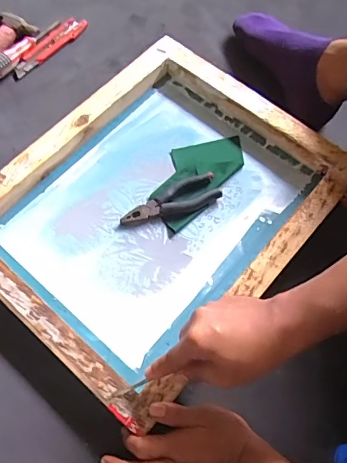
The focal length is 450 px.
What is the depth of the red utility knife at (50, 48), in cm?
75.7
